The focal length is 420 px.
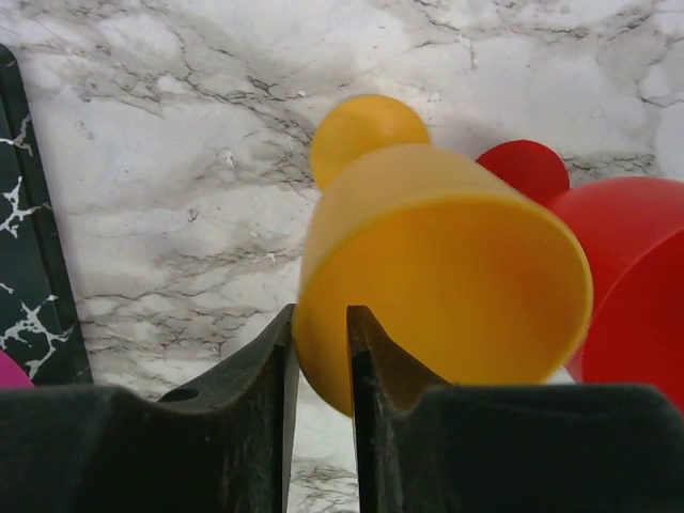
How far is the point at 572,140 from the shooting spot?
26.5cm

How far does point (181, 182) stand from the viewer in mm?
266

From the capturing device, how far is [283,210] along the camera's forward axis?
0.275 m

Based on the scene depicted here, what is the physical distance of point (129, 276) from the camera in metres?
0.289

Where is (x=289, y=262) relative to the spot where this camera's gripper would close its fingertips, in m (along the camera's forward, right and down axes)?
(0.140, -0.031, -0.016)

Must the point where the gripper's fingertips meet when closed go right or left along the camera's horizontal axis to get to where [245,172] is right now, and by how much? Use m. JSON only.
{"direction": "left", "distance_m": 0.055}

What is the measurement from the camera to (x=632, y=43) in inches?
9.64

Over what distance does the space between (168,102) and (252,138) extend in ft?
0.173

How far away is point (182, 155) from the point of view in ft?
0.851

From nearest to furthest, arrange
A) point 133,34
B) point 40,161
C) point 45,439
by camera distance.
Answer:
1. point 45,439
2. point 133,34
3. point 40,161

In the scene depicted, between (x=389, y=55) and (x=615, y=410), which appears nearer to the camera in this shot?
(x=615, y=410)

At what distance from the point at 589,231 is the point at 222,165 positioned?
0.206 metres

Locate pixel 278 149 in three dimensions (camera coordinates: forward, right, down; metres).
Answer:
(0.260, -0.041, -0.068)

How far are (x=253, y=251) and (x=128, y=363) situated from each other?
13.6 cm

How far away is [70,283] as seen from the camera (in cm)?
28.8

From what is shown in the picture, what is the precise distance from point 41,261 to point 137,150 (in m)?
0.094

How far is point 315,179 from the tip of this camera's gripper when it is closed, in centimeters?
13.5

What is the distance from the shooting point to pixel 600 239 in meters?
0.132

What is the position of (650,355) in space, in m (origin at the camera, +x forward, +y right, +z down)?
(0.147, 0.109, 0.034)

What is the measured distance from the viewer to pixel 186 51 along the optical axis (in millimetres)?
238

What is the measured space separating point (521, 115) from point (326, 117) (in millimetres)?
120

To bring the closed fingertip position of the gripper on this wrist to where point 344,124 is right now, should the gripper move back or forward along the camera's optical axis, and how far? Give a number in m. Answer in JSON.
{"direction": "forward", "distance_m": 0.104}

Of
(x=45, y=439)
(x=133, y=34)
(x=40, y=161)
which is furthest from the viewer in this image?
(x=40, y=161)

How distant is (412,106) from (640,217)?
0.159 metres

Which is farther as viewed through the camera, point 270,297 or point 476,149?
point 270,297

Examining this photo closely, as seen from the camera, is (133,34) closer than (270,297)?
Yes

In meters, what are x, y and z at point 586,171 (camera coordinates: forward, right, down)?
(0.273, 0.158, -0.057)
